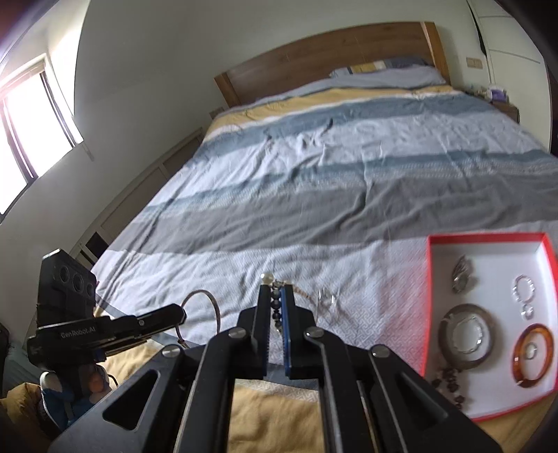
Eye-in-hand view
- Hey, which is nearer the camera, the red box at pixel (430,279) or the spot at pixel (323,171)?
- The red box at pixel (430,279)
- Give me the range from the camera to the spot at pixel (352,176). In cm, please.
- Around 42.5 centimeters
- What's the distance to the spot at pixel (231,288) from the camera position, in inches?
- Around 12.8 inches
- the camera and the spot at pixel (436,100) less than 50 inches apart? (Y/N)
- Y
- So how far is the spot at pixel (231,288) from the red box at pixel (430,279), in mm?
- Around 276 millimeters
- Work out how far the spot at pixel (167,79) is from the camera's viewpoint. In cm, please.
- Around 145.3 centimeters
